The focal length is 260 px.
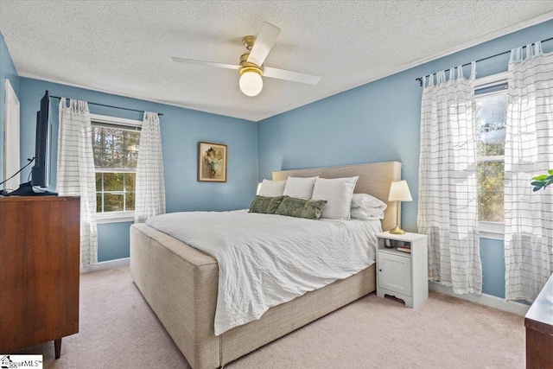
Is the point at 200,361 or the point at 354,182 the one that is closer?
the point at 200,361

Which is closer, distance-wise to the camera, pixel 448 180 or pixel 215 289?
pixel 215 289

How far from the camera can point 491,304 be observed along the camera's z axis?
2.45 metres

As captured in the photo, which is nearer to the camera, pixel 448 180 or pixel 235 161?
pixel 448 180

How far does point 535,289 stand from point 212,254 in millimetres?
2608

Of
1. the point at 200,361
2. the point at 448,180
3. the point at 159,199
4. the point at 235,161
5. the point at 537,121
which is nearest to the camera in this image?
the point at 200,361

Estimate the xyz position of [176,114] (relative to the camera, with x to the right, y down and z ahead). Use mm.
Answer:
(-1696, -1189, 4473)

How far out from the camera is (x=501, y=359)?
170 centimetres

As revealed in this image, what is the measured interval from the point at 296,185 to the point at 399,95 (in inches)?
66.5

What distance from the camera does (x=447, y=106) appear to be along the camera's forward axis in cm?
267

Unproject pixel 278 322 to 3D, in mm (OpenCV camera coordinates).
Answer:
(16, 1018, 1938)

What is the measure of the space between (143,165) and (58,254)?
255 centimetres

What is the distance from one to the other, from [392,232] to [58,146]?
14.0 ft

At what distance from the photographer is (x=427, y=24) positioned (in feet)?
7.34

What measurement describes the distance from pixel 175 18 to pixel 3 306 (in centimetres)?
227

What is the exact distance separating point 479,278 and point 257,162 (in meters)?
4.09

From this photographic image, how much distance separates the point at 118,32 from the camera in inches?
91.6

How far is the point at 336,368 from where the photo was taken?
64.6 inches

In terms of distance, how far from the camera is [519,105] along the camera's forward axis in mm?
2258

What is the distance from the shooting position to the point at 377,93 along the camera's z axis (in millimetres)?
3391

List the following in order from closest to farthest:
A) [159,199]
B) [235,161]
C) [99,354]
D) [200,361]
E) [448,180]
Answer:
1. [200,361]
2. [99,354]
3. [448,180]
4. [159,199]
5. [235,161]

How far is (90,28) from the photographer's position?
226 centimetres

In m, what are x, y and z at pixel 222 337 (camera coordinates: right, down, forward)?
(-0.34, 0.95, 1.64)
